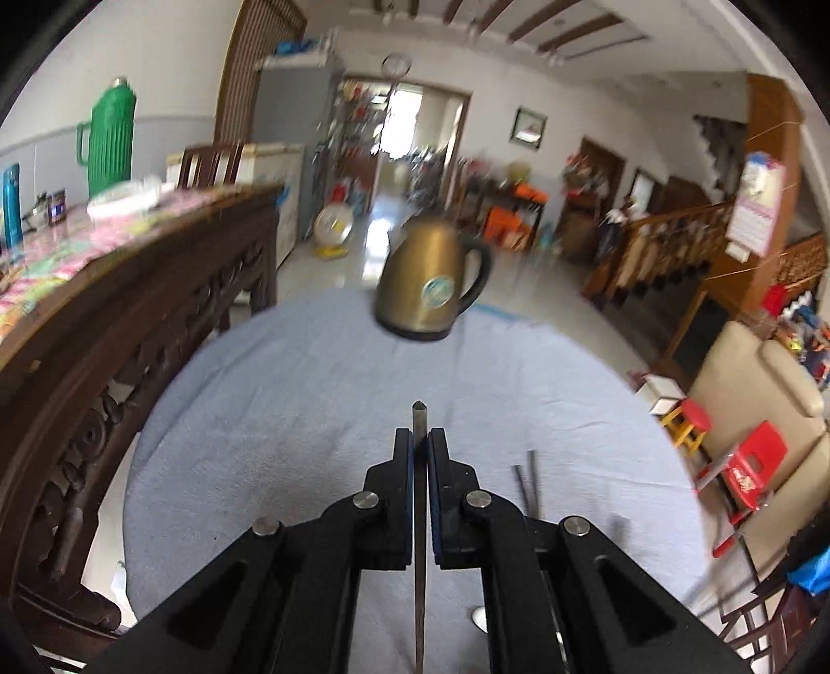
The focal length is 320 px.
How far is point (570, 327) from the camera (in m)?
2.296
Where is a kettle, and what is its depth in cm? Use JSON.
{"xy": [419, 300], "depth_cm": 52.8}
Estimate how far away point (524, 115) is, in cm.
336.9
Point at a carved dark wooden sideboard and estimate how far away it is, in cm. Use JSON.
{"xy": [151, 314], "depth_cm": 31.1}
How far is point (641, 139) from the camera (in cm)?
332.7
